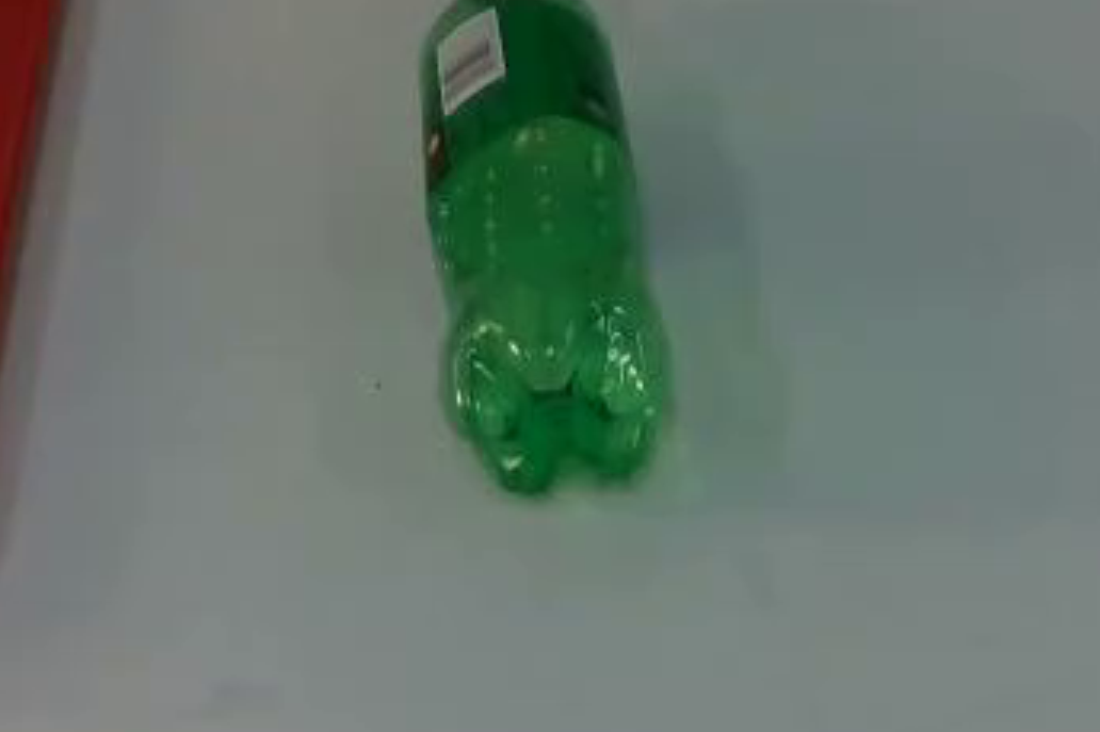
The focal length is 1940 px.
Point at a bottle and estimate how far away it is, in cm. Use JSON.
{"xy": [557, 350], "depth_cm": 50.8}
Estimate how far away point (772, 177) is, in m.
0.622
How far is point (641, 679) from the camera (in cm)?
49.3
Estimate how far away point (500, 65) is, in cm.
57.1
